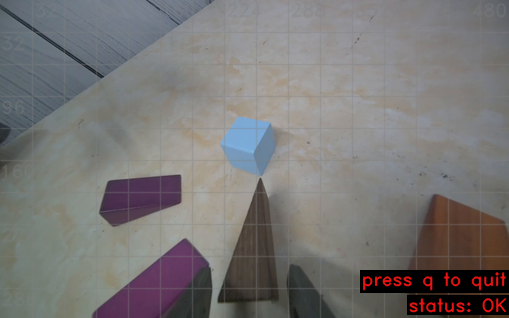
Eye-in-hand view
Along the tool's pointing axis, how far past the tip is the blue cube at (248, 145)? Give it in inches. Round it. roughly 2 in
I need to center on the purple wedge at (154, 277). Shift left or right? left
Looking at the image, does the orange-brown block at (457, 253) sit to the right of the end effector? yes
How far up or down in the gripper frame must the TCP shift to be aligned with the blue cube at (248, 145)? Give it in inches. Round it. up: 2 in
